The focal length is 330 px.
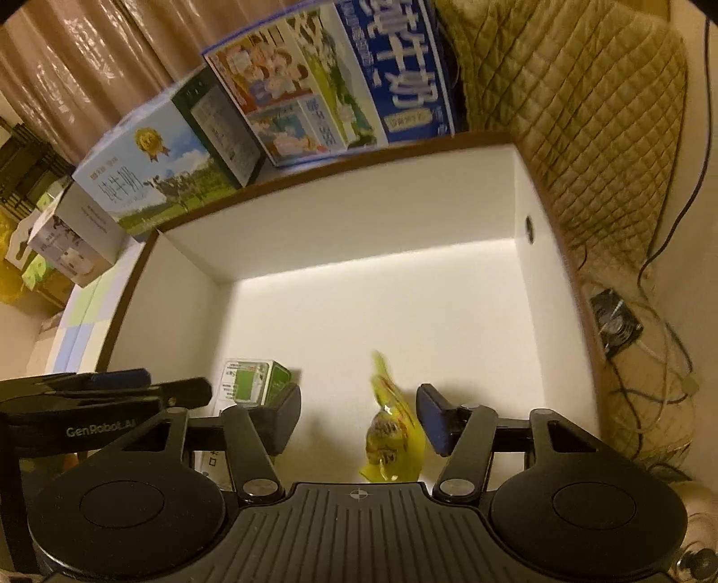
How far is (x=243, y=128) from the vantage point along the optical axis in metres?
0.45

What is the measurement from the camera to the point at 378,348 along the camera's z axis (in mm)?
278

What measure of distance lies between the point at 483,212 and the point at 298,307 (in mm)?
194

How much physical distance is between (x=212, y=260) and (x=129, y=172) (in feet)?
0.82

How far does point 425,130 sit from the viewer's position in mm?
367

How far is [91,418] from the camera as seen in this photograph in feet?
0.34

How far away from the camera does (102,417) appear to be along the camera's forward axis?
10.9 cm

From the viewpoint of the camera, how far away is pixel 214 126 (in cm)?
38.1

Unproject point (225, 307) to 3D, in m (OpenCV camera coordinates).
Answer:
(-0.152, -0.004, 0.364)

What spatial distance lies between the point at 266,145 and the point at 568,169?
0.46 metres

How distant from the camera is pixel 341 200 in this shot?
26.0 centimetres

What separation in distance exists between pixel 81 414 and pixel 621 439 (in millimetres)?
637

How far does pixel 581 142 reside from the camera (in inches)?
14.74

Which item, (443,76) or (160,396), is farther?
(443,76)

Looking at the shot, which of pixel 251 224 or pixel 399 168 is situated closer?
pixel 399 168

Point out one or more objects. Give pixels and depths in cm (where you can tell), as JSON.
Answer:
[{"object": "small fan", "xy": [615, 328], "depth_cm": 46.2}, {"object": "yellow snack packet", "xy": [391, 431]}, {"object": "quilted cushion", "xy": [584, 112], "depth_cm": 33.6}]

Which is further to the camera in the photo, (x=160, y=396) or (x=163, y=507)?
(x=160, y=396)

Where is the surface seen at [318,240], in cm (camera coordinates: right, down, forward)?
(-3.7, -6.5, 30.5)
